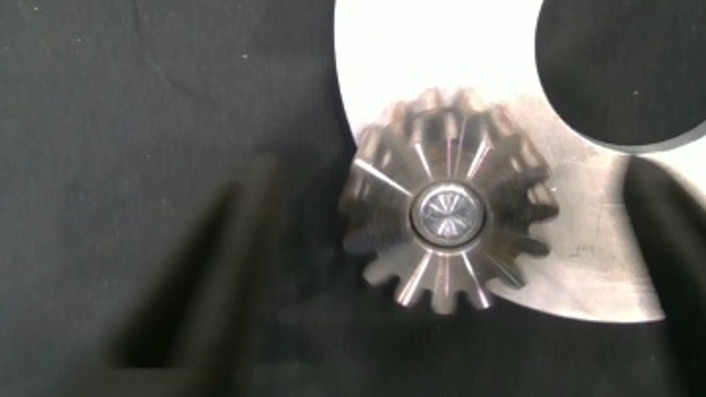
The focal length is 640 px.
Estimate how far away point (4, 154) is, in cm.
16.2
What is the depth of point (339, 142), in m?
0.15
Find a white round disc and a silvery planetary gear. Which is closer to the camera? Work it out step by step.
White round disc: at (425, 24), depth ≈ 13.7 cm
Silvery planetary gear: at (449, 221), depth ≈ 11.5 cm
Compare the depths: 11.5 < 13.7
Closer: silvery planetary gear
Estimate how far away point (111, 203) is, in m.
0.16
